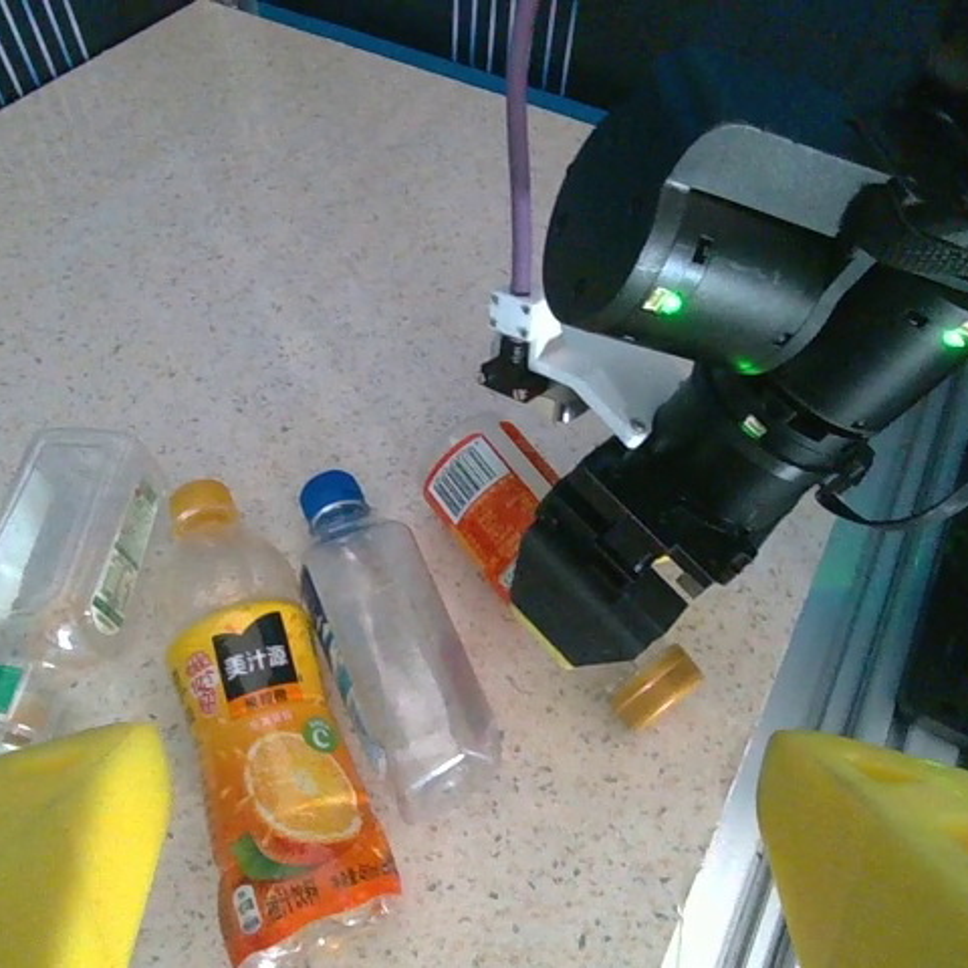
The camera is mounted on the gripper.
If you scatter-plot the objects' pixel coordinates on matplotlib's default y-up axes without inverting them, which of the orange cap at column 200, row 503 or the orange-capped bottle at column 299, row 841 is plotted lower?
the orange cap
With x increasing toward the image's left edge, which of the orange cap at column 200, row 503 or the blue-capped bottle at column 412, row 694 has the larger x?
the orange cap
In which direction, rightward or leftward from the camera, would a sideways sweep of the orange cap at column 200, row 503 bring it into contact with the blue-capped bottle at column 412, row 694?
rightward
